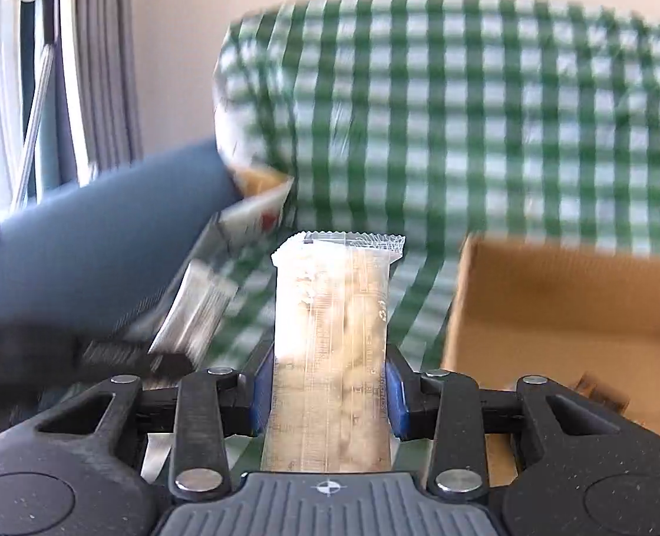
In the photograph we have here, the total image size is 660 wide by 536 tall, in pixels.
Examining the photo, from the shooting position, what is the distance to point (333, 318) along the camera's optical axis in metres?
0.124

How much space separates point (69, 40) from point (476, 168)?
81.4cm

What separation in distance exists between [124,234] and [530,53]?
645 mm

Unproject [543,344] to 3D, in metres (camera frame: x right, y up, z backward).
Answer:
(0.231, -0.085, -0.436)

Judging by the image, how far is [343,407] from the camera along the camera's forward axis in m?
0.112

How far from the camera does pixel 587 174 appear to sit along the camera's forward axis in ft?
1.963

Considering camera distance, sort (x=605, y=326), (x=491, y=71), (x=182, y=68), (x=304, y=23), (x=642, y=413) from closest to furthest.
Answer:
1. (x=642, y=413)
2. (x=605, y=326)
3. (x=491, y=71)
4. (x=304, y=23)
5. (x=182, y=68)

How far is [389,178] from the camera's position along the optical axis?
2.140ft

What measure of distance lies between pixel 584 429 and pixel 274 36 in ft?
2.511

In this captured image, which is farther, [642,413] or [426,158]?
[426,158]

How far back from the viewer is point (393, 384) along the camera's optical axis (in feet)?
0.343

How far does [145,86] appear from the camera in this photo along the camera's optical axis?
1024 millimetres

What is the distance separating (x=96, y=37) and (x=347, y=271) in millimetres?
1079

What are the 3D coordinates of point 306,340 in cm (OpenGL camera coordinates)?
(-0.7, -2.0, -12.1)

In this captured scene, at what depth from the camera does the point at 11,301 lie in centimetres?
32.5

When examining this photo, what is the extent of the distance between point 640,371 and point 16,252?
0.643 meters

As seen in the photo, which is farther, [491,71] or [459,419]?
[491,71]

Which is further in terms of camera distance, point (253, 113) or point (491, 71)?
point (253, 113)

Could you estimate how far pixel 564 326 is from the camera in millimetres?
444

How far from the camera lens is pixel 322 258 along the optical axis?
13.5cm

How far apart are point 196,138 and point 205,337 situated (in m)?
0.875

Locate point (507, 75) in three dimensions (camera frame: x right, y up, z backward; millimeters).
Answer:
(282, 303, -611)

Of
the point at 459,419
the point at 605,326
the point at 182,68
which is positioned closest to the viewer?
the point at 459,419
